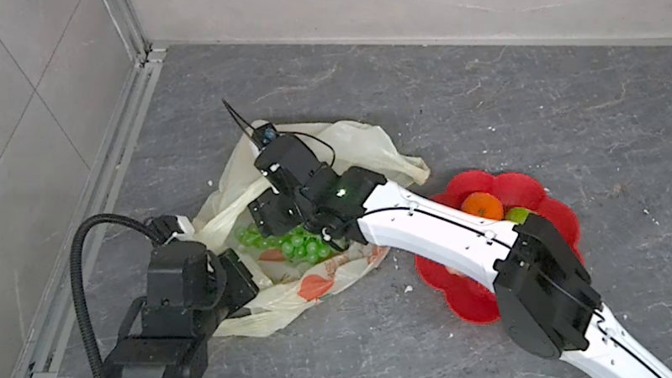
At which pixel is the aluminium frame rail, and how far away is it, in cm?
(149, 58), 123.9 cm
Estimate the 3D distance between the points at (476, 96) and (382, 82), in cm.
18.0
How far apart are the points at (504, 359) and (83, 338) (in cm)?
53.8
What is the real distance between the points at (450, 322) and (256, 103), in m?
0.533
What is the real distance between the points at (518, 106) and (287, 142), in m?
0.527
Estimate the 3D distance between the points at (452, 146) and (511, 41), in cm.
30.3
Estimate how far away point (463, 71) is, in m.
1.191
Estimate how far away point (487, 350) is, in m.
0.856
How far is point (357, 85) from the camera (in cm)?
116.5
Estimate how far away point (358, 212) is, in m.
0.692
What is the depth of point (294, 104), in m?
1.138
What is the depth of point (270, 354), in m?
0.855
